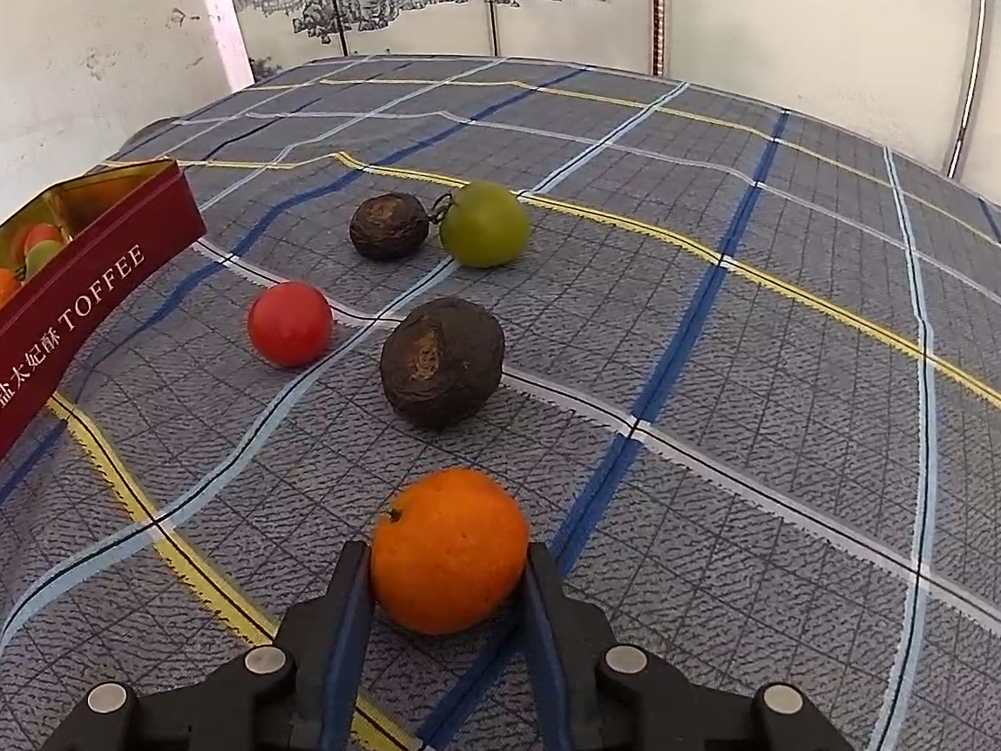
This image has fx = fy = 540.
Query: How much is the width of the green tomato at pixel x=484, y=225 (cm)? Format: JSON
Result: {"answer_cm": 3.4}
Query: Does the red tomato at pixel x=290, y=323 or the orange at pixel x=449, y=550 sit farther from the camera? Format: JSON
Result: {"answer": "red tomato"}
Query: Which is nearer to the camera, would you say: the dark fruit at pixel x=443, y=362 or the green tomato at pixel x=484, y=225? Format: JSON
Result: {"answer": "dark fruit"}
Query: Estimate the camera's range to the checked cloth at pixel x=754, y=397. [cm] Format: JSON
Result: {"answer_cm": 15.5}
Query: Could you work out the distance between the checked cloth at pixel x=754, y=397 and the dark fruit at pixel x=443, y=362 (cm)? Format: JSON
Result: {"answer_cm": 10.3}
